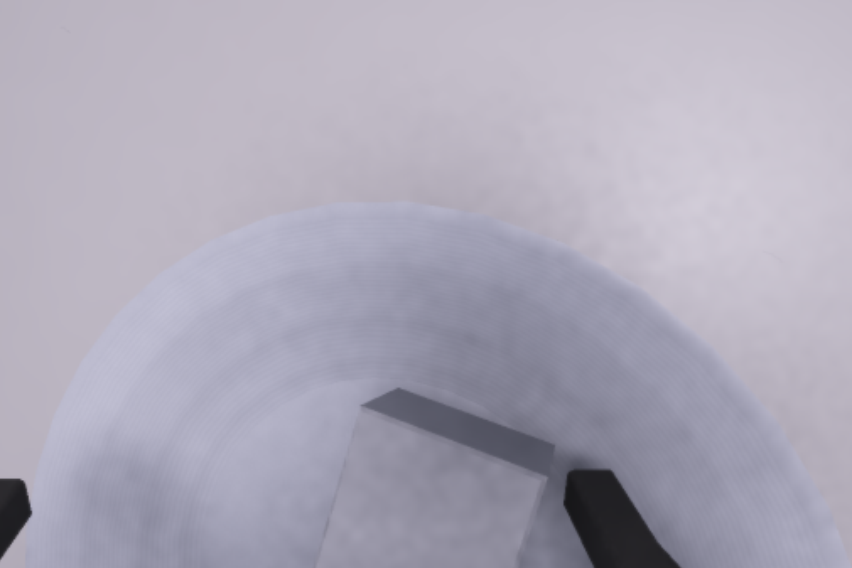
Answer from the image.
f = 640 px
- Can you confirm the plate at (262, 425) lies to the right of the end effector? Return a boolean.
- False
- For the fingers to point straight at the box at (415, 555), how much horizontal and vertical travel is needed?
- 0.021 metres to the right / 0.008 metres down
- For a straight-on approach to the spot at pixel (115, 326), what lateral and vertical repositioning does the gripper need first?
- 0.044 metres to the left / 0.018 metres up
